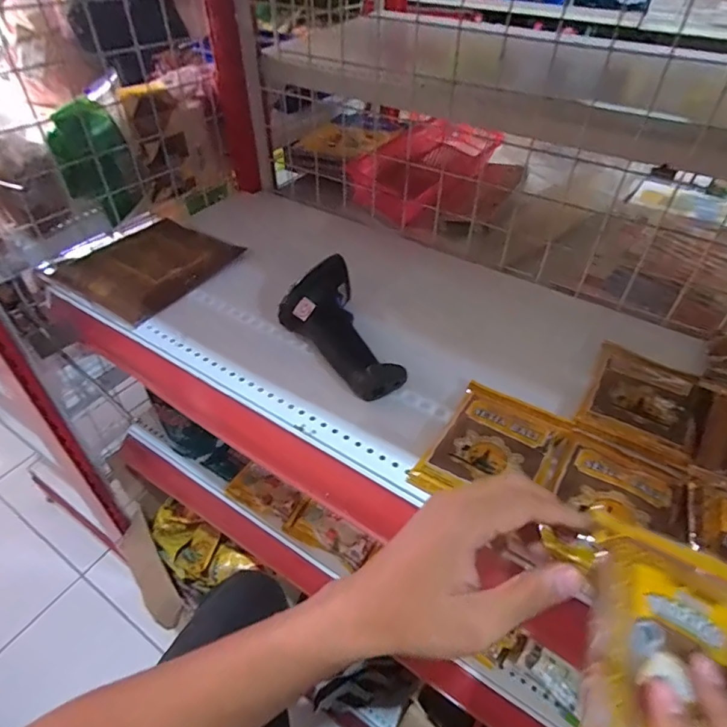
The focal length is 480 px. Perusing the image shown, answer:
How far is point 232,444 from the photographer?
75.6 cm

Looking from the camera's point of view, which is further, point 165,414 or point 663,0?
point 663,0

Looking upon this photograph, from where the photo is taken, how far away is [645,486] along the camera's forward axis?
36.8 cm

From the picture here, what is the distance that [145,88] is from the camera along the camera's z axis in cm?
61.1

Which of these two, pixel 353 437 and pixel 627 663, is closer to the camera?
pixel 627 663

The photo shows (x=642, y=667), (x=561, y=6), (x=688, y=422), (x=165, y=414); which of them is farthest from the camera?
(x=561, y=6)

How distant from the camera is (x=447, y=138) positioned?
0.89 meters

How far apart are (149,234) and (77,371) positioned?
11.21 inches

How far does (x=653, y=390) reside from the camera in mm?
445

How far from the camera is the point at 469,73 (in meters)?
0.51

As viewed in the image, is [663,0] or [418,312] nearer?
[418,312]

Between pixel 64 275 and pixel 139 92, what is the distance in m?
0.26

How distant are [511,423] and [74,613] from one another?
3.823ft

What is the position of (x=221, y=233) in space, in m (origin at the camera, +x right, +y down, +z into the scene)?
(-0.225, -0.206, 0.756)

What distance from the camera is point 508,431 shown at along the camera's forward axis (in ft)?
1.33

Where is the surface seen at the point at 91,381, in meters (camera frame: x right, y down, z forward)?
(-0.430, 0.028, 0.755)

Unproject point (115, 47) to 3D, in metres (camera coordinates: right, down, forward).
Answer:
(-0.296, -0.378, 0.569)

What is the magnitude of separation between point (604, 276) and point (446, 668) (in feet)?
1.74

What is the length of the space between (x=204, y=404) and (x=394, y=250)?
14.86 inches

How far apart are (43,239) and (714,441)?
29.69 inches

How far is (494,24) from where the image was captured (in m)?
1.55

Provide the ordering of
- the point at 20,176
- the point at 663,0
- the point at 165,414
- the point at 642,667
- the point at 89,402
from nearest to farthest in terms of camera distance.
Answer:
the point at 642,667 → the point at 20,176 → the point at 165,414 → the point at 89,402 → the point at 663,0

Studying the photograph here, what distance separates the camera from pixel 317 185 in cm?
73.0
